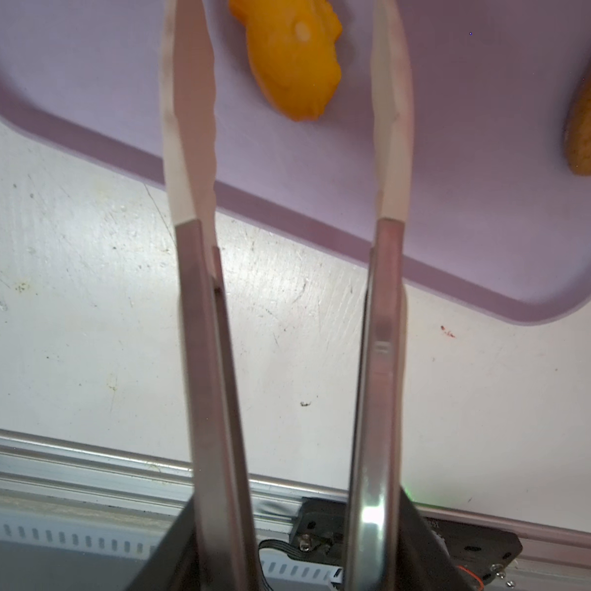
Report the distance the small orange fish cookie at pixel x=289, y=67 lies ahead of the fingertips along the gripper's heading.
about 84 mm
